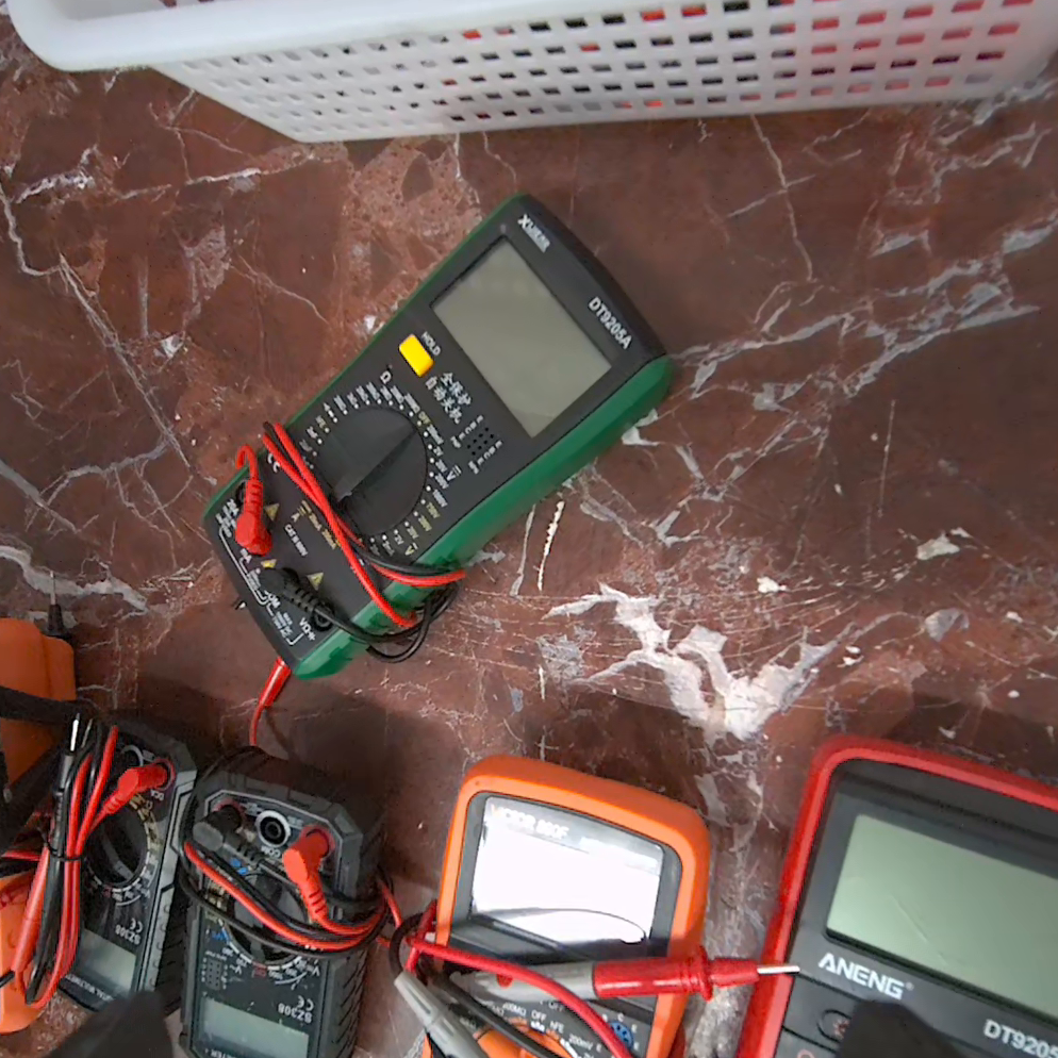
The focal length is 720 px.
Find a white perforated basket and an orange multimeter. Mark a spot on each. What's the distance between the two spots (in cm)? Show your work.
White perforated basket: at (559, 46), depth ~ 20.4 cm
Orange multimeter: at (580, 862), depth ~ 22.0 cm
Difference in the image plane ~ 22.2 cm
Depth difference = 22.0 - 20.4 = 1.6 cm
Straight-line distance = sqrt(difference in the image plane**2 + depth difference**2) = sqrt(22.2**2 + 1.6**2) = 22.3 cm
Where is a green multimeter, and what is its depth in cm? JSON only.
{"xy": [502, 379], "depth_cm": 24.9}
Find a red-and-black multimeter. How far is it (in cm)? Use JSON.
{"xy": [971, 897], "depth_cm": 19.3}
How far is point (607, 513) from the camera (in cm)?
26.5
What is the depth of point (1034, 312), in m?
0.220
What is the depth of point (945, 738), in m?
0.225
